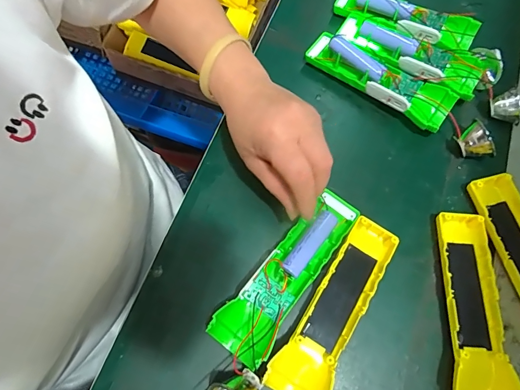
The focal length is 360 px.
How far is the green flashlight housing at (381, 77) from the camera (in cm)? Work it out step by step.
Edge pixels: (316, 39), (446, 116)
Physical size ≈ 16.3 cm
Size in pixels = sqrt((446 - 316)^2 + (116 - 39)^2) = 151 px
Distance from the camera = focal length * physical size / size in pixels = 360 * 16.3 / 151 = 38.9 cm
